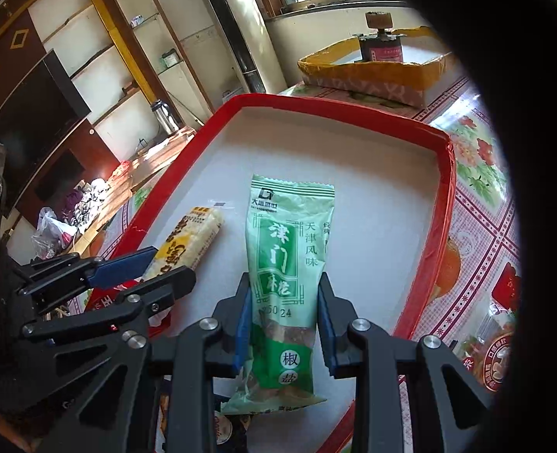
> What's the z-distance of the spot at pixel [332, 21] from the camera?
105.1cm
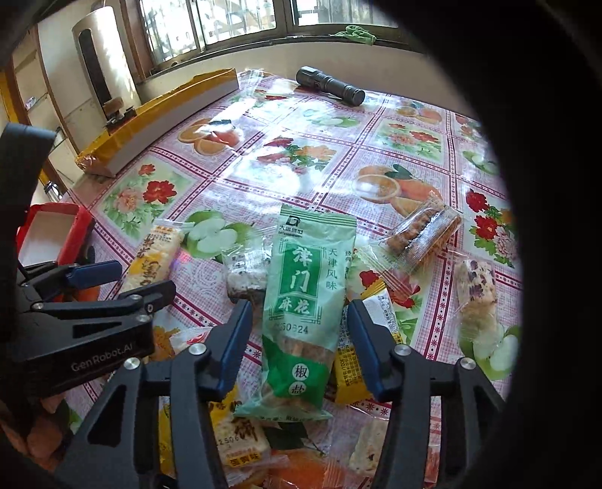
> What's the z-distance of the spot at pixel [376, 143] from the camera?
25.4cm
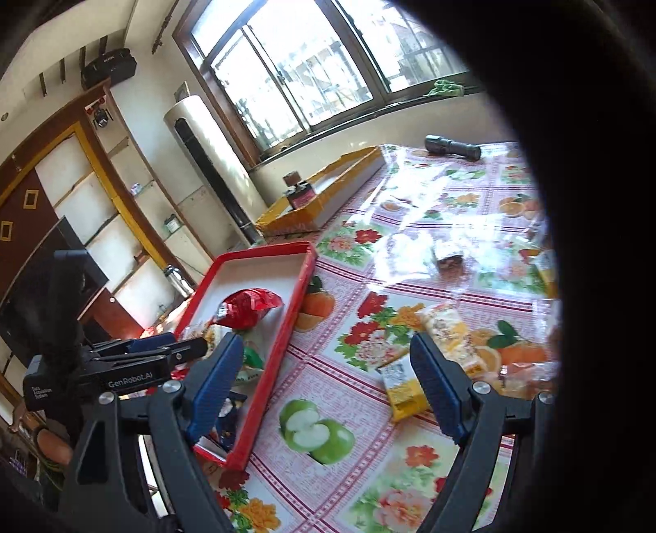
> What's the z-distance of the spot at pixel [190, 407] from the camera?
6.4cm
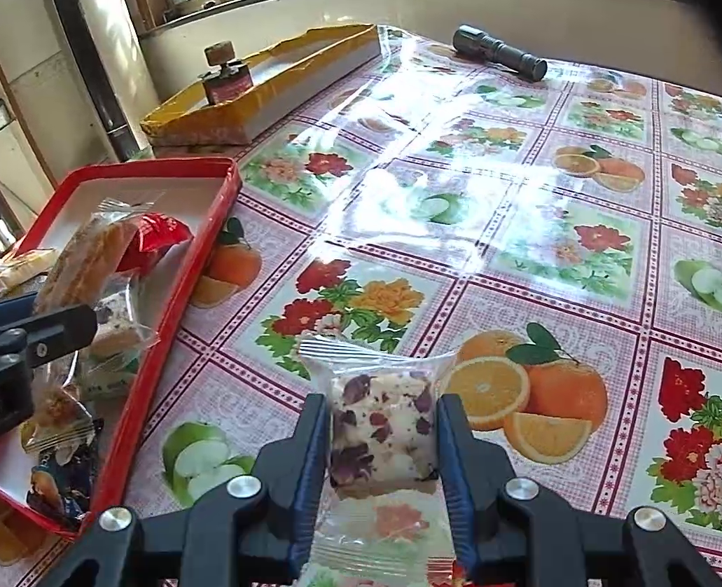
> What's the z-distance of the spot at pixel [368, 344] from the camera?
25.1cm
